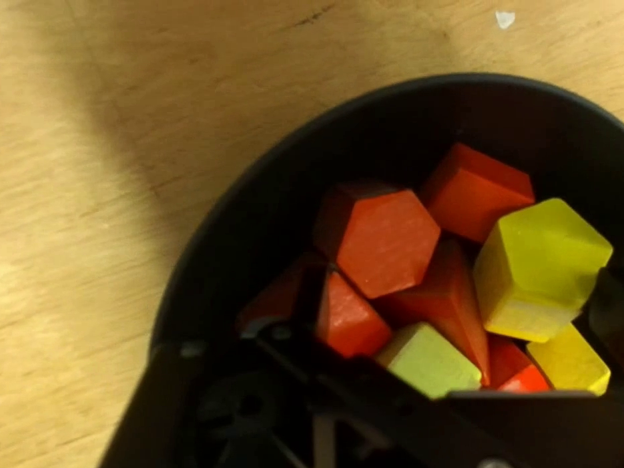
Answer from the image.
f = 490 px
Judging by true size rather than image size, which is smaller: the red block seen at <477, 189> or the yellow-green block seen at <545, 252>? red block
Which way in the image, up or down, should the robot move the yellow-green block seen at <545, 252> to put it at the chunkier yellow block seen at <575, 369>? down
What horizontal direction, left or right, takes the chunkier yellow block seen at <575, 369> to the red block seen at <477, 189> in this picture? left
